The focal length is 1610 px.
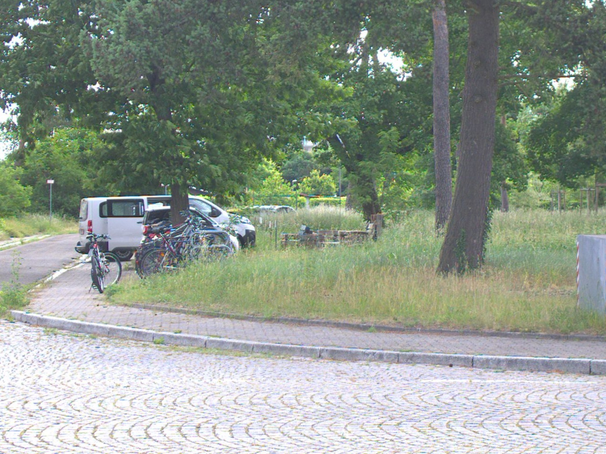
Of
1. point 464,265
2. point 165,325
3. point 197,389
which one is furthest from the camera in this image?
point 464,265

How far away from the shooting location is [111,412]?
11.8 m

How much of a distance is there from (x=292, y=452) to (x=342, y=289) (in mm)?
14029

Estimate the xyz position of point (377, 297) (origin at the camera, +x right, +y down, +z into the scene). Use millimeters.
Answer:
(947, 895, 20554)

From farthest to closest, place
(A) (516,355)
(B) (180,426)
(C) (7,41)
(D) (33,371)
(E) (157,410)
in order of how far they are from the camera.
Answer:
(C) (7,41)
(A) (516,355)
(D) (33,371)
(E) (157,410)
(B) (180,426)

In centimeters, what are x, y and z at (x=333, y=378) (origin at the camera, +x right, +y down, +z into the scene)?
(27, 132, 1407)

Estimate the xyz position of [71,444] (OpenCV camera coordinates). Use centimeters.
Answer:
(-146, 136, 1012)

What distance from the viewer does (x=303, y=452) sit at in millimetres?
9779

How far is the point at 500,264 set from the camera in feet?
85.1

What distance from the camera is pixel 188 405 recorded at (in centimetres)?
1200

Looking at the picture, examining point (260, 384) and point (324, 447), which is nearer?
point (324, 447)

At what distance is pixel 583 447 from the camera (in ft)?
32.5

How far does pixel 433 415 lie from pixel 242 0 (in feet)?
33.4

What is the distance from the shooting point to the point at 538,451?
388 inches

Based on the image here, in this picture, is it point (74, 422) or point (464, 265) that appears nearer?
point (74, 422)

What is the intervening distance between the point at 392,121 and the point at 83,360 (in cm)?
4307

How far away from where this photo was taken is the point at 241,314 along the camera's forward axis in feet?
67.5

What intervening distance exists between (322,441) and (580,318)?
818 cm

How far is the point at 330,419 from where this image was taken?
36.7ft

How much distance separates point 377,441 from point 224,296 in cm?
1217

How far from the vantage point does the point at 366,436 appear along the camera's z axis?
10.4 m

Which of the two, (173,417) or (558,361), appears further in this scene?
(558,361)

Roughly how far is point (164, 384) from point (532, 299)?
27.3 ft
